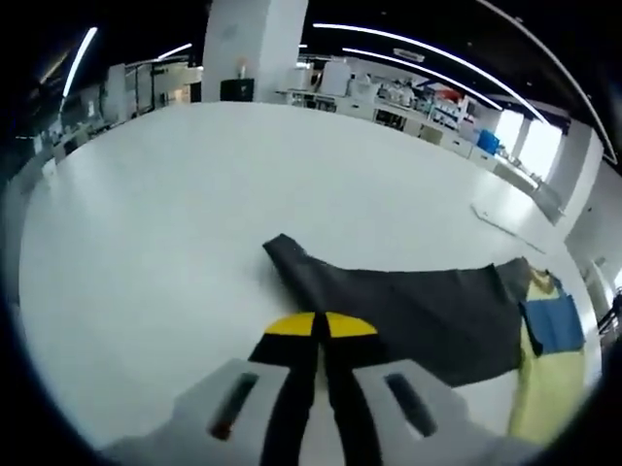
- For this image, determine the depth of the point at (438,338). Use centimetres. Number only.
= 13.3
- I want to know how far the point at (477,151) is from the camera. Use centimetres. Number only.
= 164.8
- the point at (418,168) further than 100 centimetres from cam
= no
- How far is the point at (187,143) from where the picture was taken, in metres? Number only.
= 0.404
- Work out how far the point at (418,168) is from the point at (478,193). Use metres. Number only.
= 0.195
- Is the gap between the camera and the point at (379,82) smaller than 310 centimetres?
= no
